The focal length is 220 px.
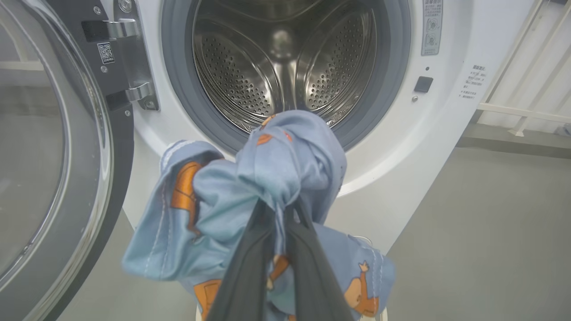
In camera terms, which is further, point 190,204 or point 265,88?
point 265,88

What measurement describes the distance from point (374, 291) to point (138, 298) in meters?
0.550

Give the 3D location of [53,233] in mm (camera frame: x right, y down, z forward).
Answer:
(-201, 53, 181)

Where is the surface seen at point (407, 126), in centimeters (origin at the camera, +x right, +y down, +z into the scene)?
(20.3, -7.6, 36.0)

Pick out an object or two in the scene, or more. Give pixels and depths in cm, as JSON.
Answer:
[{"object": "clothes", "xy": [276, 165], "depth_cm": 8.4}, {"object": "door", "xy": [58, 147], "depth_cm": 19.2}]

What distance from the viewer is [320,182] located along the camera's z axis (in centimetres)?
10.2

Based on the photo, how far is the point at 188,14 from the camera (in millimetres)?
261

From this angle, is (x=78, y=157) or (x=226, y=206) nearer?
(x=226, y=206)

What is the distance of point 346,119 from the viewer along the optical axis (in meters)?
0.381

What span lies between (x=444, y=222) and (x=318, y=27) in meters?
0.751

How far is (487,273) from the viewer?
0.596m

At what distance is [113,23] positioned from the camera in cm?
23.2

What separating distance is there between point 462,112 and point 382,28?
0.182 metres

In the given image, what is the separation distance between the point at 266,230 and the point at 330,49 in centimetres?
65.0

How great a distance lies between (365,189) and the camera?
1.353 ft

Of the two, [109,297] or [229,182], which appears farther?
[109,297]

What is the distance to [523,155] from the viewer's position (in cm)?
127.8

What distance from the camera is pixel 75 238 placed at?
172 millimetres
